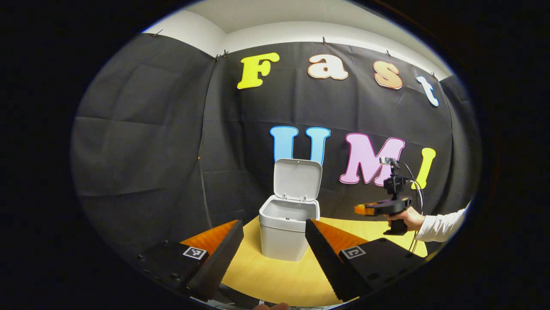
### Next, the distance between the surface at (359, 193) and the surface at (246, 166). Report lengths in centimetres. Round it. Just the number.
74

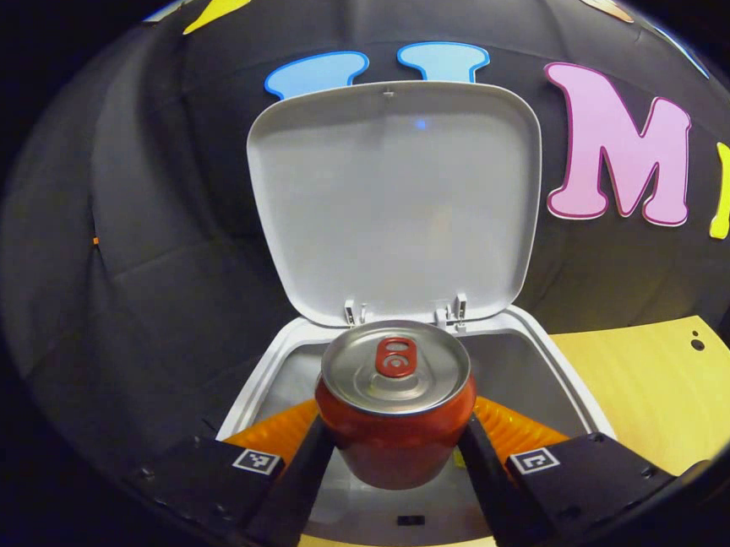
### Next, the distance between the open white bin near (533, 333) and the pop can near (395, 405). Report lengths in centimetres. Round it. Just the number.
16

